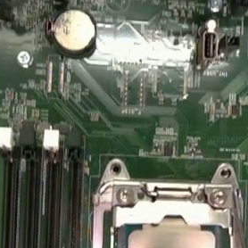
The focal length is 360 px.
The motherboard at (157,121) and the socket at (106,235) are 62 millimeters apart.
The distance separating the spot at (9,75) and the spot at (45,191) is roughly 59 millimeters.
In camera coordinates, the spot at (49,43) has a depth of 182 millimeters.
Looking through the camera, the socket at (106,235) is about 169 millimeters away.
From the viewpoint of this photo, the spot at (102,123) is 178 millimeters away.
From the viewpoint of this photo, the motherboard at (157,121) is 179 millimeters away.
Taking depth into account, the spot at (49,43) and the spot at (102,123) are 47 millimeters apart.
